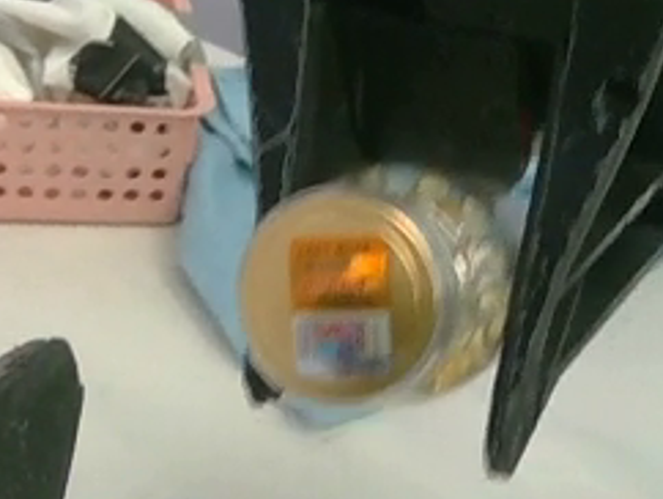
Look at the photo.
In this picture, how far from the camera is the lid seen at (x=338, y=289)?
18.6 centimeters
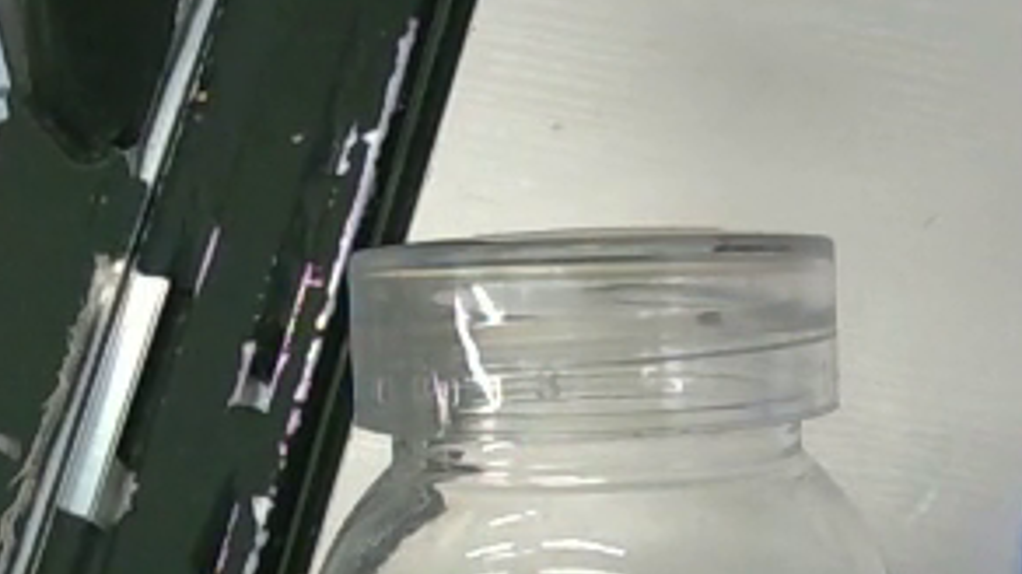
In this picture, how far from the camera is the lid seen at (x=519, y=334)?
9.2 centimeters
